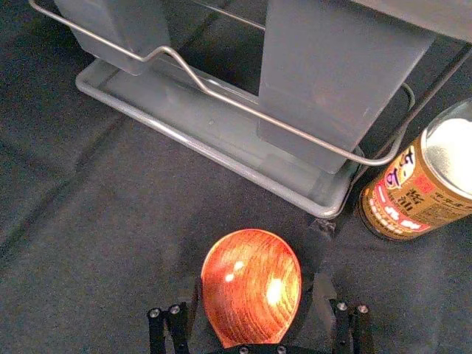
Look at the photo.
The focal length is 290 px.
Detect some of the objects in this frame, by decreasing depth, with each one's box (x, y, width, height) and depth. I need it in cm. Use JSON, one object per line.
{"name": "gray dish rack", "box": [29, 0, 443, 219], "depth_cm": 24.5}
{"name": "gray plastic container", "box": [55, 0, 115, 75], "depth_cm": 18.0}
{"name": "brown labeled can", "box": [358, 99, 114, 142], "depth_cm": 14.6}
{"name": "gray plastic container", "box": [258, 0, 176, 173], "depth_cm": 11.9}

